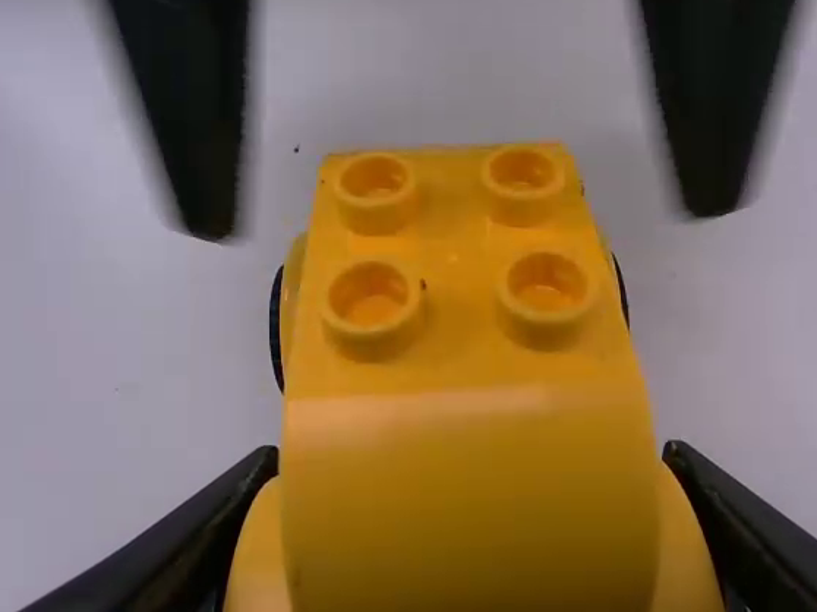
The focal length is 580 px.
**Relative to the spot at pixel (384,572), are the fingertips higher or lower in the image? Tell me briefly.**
The fingertips are higher in the image.

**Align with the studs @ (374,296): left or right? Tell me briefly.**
With the gripper as reference, the studs @ (374,296) sits to the left.

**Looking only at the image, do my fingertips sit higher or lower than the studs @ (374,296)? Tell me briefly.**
In the image, the fingertips appear lower than the studs @ (374,296).

